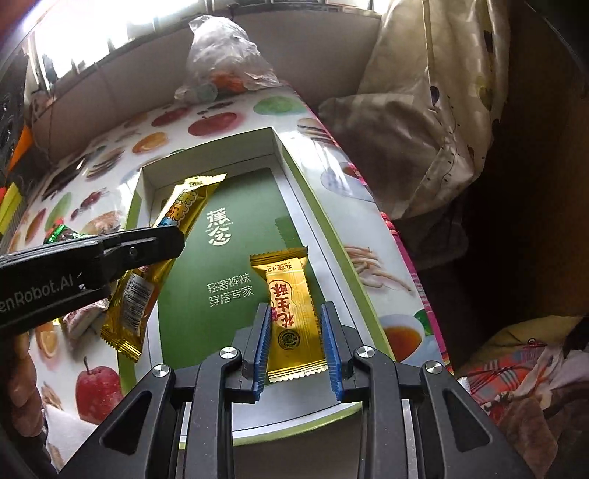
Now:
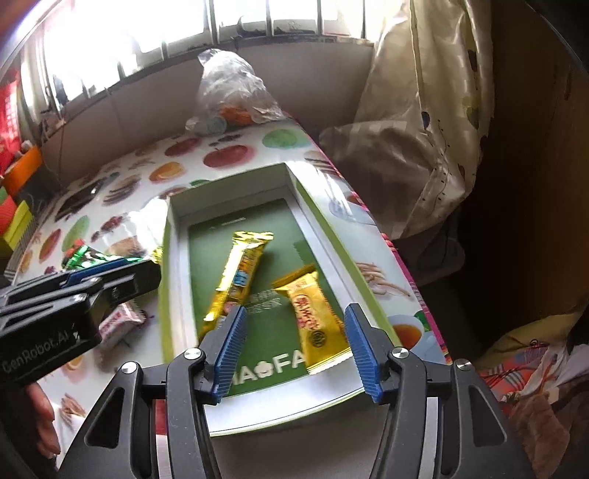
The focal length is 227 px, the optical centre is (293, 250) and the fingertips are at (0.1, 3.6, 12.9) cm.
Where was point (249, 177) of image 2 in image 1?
[230, 143]
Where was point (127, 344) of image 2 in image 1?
[94, 331]
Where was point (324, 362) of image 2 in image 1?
[292, 369]
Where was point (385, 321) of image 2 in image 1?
[375, 321]
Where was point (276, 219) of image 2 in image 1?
[258, 190]
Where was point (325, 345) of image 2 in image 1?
[297, 349]
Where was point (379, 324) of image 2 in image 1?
[366, 324]
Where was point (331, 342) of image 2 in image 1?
[306, 346]
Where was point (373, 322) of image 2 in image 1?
[354, 321]
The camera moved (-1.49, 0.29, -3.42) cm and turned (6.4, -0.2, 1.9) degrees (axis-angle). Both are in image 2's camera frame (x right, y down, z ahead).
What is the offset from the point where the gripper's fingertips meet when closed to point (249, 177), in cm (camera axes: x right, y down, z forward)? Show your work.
In image 1: (230, 143)
Lens distortion: too large to triangulate
Depth by eye ≈ 25.3 cm
Right of the camera ≈ -5.3 cm
Down from the camera ≈ -8.7 cm
Offset = (right, down, depth) - fingertips = (-5.3, -8.7, 25.3) - (0.1, 3.6, 12.9) = (-5.4, -12.3, 12.4) cm
Between the fingers? no
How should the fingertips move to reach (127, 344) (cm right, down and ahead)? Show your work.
In image 1: (94, 331)
Lens distortion: too large to triangulate
Depth by eye ≈ 15.8 cm
Right of the camera ≈ -15.7 cm
Down from the camera ≈ 8.8 cm
Offset = (right, down, depth) - fingertips = (-15.7, 8.8, 15.8) - (0.1, 3.6, 12.9) = (-15.8, 5.2, 2.9) cm
Between the fingers? no
